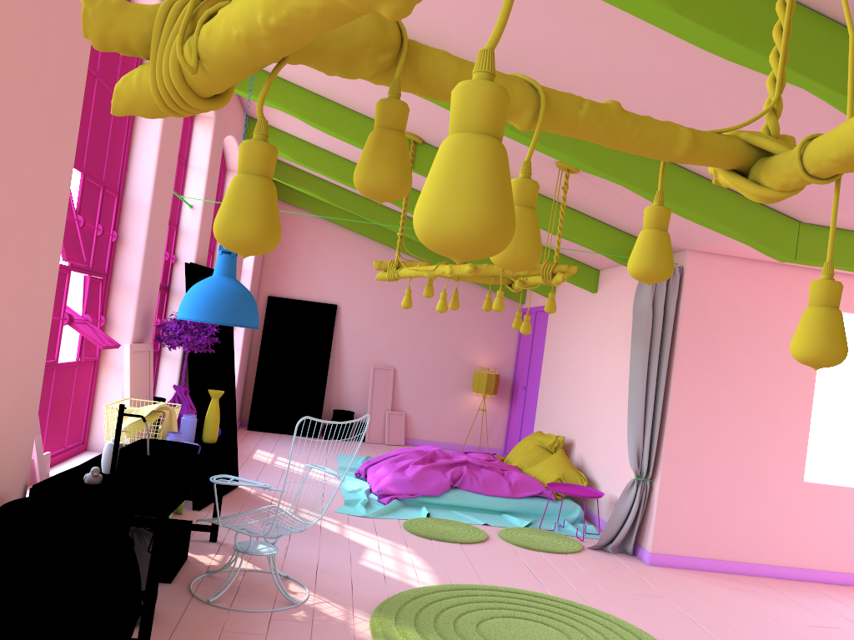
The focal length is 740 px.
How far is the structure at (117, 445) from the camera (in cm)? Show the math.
Opposite edges: (121, 403), (115, 474)
Actual size ≈ 38.4 cm
Size in the image = √((121 - 115)² + (474 - 403)²) = 71 px
Distance from the camera = focal length · actual size / size in the image = 740 · 38.4 / 71 = 400.2 cm
